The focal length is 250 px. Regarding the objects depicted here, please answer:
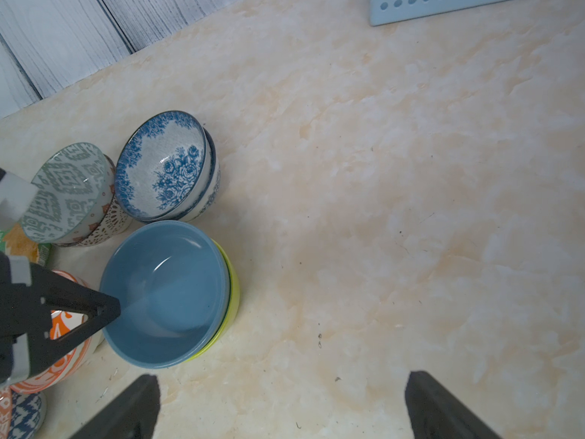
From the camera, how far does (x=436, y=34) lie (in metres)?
0.301

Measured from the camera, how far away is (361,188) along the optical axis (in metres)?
0.269

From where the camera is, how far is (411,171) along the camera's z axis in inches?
10.33

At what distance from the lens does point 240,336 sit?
0.251 m

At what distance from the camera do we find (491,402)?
0.642ft

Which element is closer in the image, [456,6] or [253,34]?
[456,6]

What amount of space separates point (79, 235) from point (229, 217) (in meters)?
0.162

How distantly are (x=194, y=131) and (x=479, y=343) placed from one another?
32.7 centimetres

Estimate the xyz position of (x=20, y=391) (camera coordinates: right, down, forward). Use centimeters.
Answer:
(-26.3, 15.5, 22.6)

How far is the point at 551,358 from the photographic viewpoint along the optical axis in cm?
19.7

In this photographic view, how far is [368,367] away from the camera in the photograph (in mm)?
220

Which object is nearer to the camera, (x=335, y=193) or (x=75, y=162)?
(x=335, y=193)

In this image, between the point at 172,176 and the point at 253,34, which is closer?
the point at 172,176

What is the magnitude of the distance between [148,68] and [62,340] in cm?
40.3

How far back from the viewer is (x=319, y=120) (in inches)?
12.02

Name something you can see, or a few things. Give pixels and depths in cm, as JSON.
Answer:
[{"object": "grey-green patterned bowl", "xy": [69, 189], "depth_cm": 30.4}]

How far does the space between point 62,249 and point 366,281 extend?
41.0 cm

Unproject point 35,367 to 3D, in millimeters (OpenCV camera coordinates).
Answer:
(-152, 82, 139)
